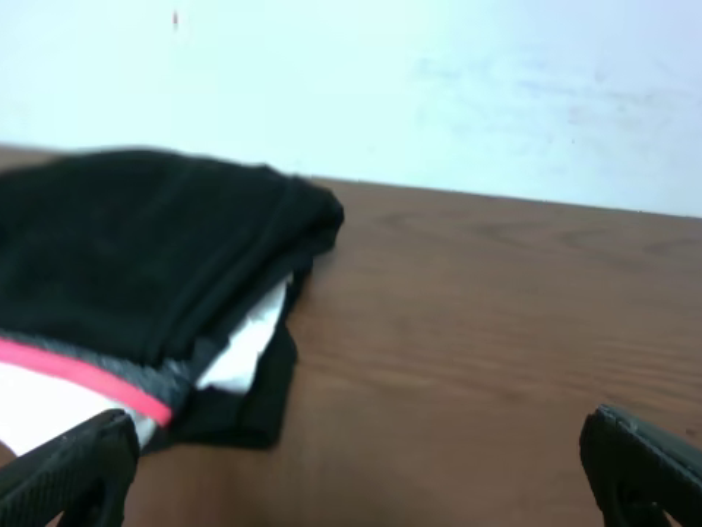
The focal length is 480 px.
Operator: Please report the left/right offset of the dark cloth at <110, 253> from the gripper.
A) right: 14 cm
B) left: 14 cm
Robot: B) left: 14 cm
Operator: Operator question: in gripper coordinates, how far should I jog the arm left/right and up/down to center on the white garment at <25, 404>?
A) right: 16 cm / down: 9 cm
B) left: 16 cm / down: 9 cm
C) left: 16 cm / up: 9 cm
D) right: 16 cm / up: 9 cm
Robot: B) left: 16 cm / down: 9 cm
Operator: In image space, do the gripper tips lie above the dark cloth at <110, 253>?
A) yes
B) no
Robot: B) no
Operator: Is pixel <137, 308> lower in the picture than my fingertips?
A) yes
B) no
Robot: B) no
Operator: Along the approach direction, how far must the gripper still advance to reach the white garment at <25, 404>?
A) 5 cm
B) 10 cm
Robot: B) 10 cm
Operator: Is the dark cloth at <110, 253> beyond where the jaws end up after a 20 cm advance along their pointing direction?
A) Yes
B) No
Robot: B) No
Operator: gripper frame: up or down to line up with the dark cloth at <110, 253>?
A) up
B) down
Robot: B) down
